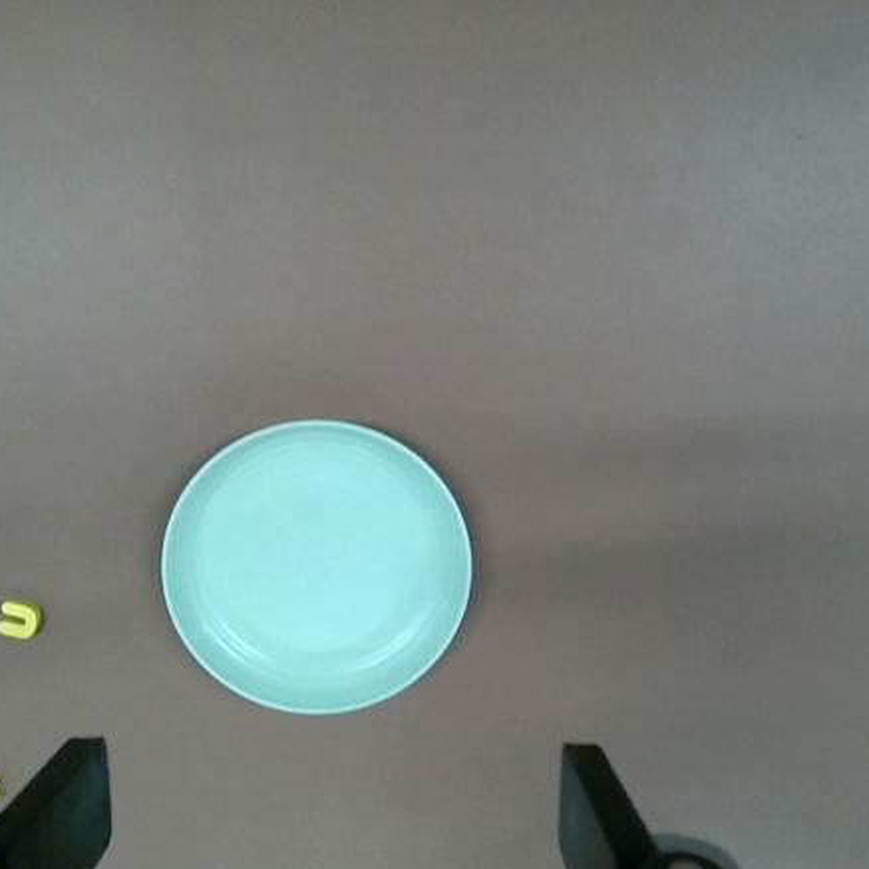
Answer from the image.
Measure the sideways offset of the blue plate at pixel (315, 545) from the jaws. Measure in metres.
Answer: 0.038 m left.
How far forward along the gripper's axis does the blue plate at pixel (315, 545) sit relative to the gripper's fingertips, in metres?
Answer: About 0.350 m.
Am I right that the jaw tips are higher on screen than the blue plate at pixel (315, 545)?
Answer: No.
